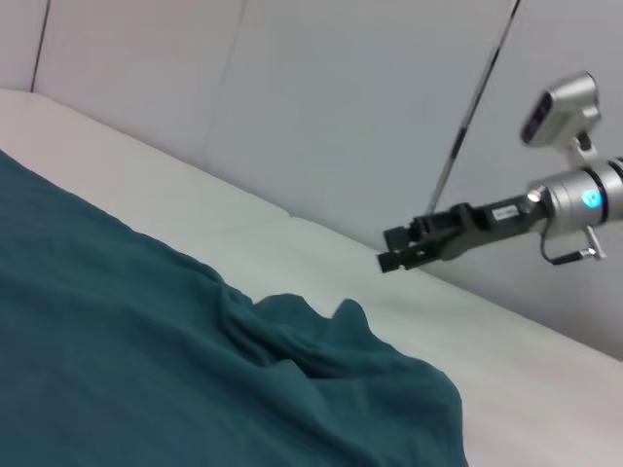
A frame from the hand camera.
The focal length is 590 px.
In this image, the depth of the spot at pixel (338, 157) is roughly 877 mm.
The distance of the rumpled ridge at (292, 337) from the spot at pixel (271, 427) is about 97 mm.
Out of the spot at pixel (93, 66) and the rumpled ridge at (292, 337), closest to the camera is the rumpled ridge at (292, 337).
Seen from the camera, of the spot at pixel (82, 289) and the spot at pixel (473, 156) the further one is the spot at pixel (473, 156).
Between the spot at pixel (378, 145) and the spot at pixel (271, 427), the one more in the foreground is the spot at pixel (271, 427).
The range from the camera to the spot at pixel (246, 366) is 405 mm.
